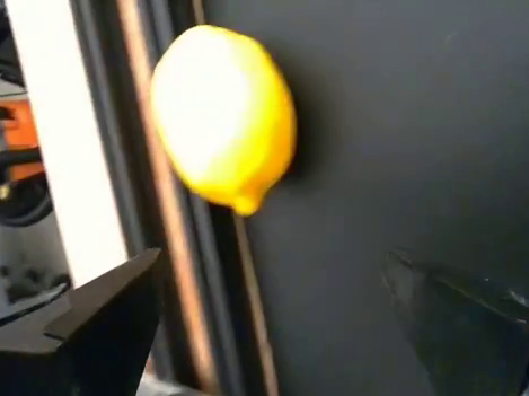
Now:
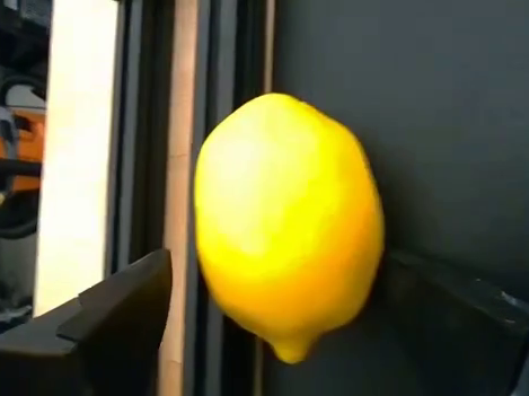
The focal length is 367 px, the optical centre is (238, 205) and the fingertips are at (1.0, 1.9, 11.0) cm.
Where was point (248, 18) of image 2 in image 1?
out of view
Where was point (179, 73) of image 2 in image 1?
[129, 28]
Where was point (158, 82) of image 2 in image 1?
[115, 40]
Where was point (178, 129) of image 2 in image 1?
[140, 75]
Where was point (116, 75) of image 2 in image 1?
[81, 40]
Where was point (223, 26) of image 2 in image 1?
out of view
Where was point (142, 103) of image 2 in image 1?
[108, 60]
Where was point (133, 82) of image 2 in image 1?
[96, 44]
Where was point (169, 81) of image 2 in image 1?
[123, 38]
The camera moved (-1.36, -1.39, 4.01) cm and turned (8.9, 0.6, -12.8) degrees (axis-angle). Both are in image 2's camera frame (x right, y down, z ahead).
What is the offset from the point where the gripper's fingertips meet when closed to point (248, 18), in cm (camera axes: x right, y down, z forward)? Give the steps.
Same point in image 1: out of view, so can't triangulate
Estimated depth ≈ 12.7 cm
Right of the camera = (x - centre x) · depth / focal length = (248 - 238) · 12.7 / 367 = 0.3 cm
Down from the camera = (y - centre y) · depth / focal length = (18 - 205) · 12.7 / 367 = -6.5 cm
From the fingertips = (right, down, depth) - fingertips = (0.3, -6.5, 12.7) - (1.0, 1.9, 11.0) = (-0.7, -8.4, 1.7) cm
Between the fingers? no
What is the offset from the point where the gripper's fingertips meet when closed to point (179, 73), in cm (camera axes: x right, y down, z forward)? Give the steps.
Same point in image 1: (129, 28)
Lens distortion: small, but the shift is too small to rely on once the turn is undone
Estimated depth ≈ 14.4 cm
Right of the camera = (x - centre x) · depth / focal length = (179 - 238) · 14.4 / 367 = -2.3 cm
Down from the camera = (y - centre y) · depth / focal length = (73 - 205) · 14.4 / 367 = -5.2 cm
From the fingertips = (right, down, depth) - fingertips = (-2.3, -5.2, 14.4) - (1.0, 1.9, 11.0) = (-3.3, -7.1, 3.4) cm
Between the fingers? no
